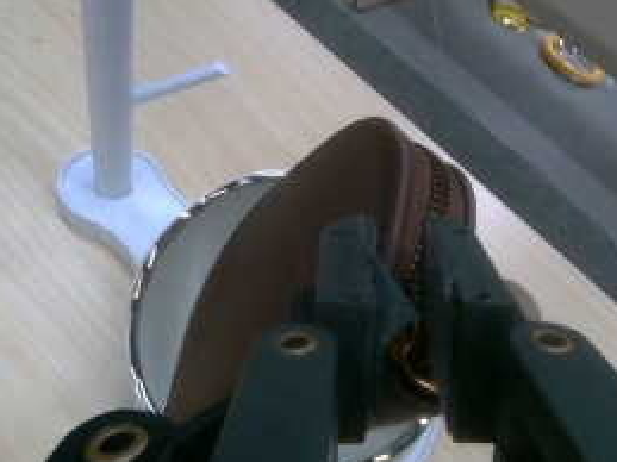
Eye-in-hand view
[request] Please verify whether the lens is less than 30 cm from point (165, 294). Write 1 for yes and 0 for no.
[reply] 1
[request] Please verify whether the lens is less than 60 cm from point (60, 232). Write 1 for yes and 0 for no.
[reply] 1
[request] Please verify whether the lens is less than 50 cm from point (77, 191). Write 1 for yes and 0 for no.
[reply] 1
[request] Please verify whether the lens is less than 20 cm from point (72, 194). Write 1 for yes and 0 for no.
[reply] 0
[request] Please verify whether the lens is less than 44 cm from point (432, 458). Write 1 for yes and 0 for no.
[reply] 1
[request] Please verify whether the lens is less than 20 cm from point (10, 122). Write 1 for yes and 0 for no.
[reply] 0
